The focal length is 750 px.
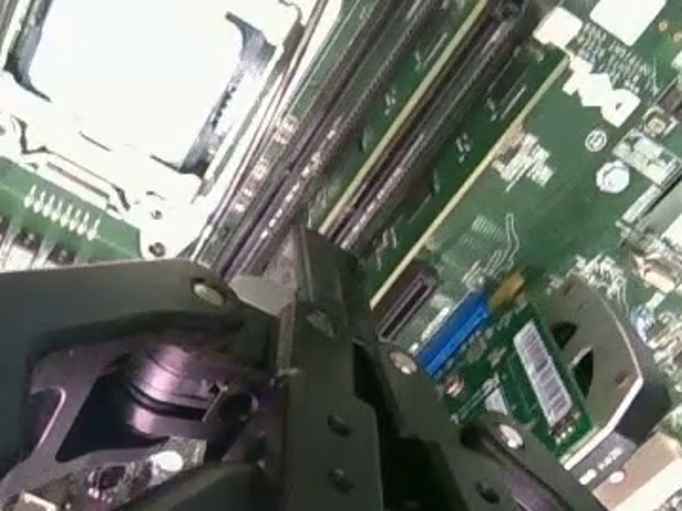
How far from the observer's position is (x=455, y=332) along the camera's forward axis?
0.218m

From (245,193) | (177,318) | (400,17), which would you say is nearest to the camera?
(177,318)

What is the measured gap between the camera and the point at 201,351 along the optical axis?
11.3 centimetres

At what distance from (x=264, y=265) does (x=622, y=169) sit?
9.8 cm

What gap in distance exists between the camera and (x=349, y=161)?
20.0 centimetres

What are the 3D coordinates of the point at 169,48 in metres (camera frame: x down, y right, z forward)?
(-0.050, -0.041, 0.180)

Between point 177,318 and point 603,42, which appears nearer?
point 177,318

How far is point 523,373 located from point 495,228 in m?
0.046

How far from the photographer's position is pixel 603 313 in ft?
0.582

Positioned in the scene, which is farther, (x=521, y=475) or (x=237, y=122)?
(x=237, y=122)

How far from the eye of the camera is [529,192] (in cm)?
20.8

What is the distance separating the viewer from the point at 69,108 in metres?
0.187

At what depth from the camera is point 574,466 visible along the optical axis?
0.161m

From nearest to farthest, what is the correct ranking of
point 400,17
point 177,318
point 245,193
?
point 177,318 → point 400,17 → point 245,193

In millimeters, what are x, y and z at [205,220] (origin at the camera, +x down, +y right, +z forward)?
(-10, -38, 207)

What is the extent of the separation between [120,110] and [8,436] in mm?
131

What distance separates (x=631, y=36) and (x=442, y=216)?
2.52 inches

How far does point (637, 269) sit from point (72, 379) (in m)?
0.171

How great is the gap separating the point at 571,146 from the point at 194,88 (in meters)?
0.097

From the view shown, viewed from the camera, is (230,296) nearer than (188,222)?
Yes

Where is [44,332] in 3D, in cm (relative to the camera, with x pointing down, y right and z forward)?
(0.9, -3.6, 8.7)

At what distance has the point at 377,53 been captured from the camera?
0.616 feet

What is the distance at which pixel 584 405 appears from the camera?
0.527 ft
